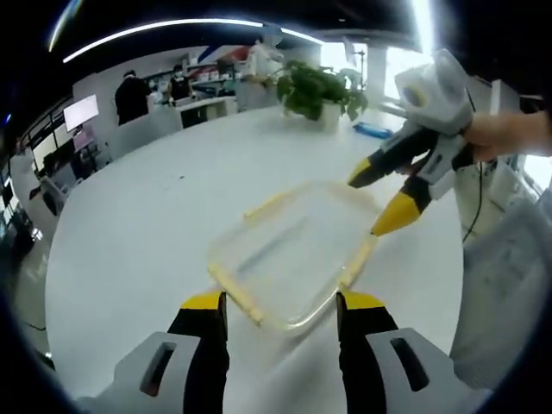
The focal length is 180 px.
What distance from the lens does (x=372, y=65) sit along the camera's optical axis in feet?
9.28

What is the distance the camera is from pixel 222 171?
0.41 meters

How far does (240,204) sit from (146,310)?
0.742 ft

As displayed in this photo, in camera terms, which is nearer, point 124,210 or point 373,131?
point 124,210

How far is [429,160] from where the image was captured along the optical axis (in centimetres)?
12.4

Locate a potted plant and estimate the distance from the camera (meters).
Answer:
(317, 89), 0.538 meters

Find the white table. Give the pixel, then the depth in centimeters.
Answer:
[155,216], 29.1 centimeters

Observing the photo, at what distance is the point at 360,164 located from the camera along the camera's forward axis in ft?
0.69

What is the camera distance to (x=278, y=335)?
5.86 inches

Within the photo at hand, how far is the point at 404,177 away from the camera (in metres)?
0.39

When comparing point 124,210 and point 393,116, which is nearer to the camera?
point 124,210

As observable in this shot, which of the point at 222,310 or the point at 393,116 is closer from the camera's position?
the point at 222,310

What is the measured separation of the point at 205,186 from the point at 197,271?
0.677 ft

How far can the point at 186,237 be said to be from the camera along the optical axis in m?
0.25

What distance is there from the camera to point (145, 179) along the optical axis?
41.5cm

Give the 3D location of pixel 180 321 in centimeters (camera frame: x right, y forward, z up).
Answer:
(-4.8, 6.6, -5.4)

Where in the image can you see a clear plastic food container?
[289,253]

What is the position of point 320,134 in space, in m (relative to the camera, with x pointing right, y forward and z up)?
(0.147, 0.635, 0.279)

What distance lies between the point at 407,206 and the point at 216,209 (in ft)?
0.92

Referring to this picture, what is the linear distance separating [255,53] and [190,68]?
338.7 centimetres
